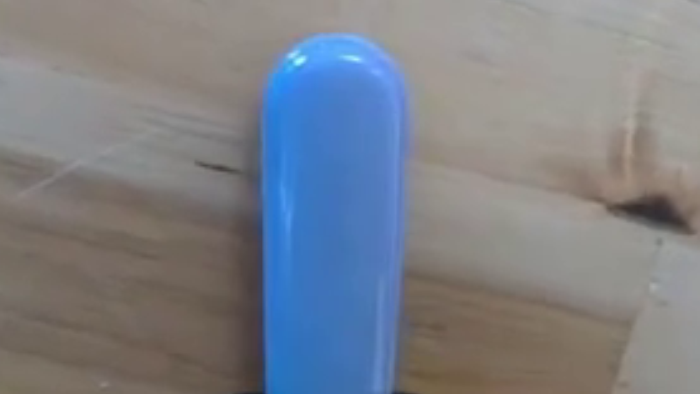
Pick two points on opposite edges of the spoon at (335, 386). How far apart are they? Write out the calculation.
True size ≈ 1.6 cm
Opposite edges: (265, 384), (394, 388)
Size in pixels = √((394 - 265)² + (388 - 384)²) = 129 px
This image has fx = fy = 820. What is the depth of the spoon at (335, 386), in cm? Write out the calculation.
Distance from the camera = focal length × true size / size in pixels = 820 × 1.6 / 129 = 10.2 cm
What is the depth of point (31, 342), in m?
0.110
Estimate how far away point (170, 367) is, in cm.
11.2
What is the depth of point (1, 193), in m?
0.108
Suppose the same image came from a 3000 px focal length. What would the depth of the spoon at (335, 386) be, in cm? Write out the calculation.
Distance from the camera = focal length × true size / size in pixels = 3000 × 1.6 / 129 = 37.2 cm
